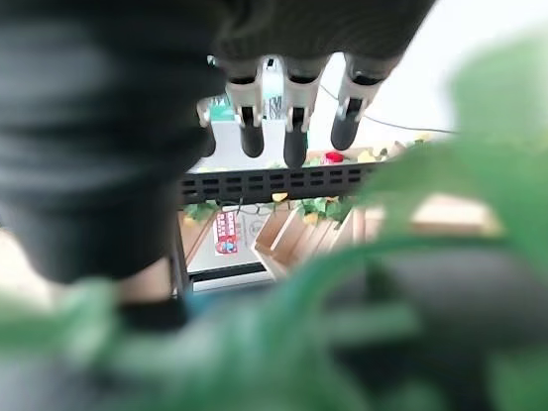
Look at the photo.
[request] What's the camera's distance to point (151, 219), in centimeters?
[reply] approximately 8 cm
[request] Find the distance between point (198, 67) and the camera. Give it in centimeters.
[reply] approximately 6 cm
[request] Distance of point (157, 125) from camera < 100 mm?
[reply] yes
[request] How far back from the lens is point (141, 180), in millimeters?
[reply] approximately 65 mm
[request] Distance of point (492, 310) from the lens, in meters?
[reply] approximately 0.14 m
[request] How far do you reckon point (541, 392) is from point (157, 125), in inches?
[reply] approximately 6 in
